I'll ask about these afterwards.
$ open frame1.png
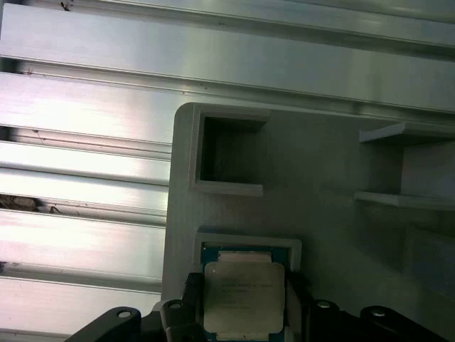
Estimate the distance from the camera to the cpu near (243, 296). 5.8 in
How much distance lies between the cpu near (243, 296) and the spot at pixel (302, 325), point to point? 1.5 in
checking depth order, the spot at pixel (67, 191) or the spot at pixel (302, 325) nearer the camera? The spot at pixel (302, 325)
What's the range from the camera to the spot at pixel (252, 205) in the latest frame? 6.4 in
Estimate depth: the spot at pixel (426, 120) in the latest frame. 6.8 in
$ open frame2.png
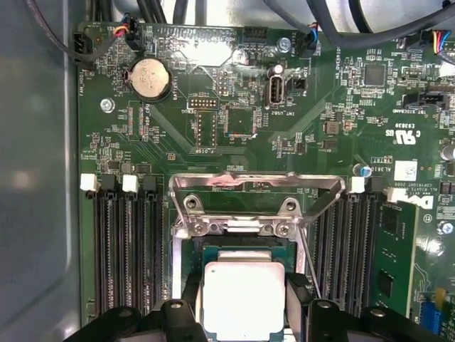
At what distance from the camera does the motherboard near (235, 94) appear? 6.1 in
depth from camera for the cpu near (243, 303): 5.9 in
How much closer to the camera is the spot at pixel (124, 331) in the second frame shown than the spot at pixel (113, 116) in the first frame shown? 2.9 in
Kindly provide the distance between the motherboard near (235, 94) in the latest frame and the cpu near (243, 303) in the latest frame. 4.5 in
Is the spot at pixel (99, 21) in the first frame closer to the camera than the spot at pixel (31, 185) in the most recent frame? No
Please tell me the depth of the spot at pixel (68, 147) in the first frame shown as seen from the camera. 6.5 in
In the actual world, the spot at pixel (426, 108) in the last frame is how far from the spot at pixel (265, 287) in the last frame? 5.4 in
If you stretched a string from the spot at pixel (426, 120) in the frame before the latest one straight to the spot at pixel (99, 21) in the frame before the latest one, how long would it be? 8.1 in
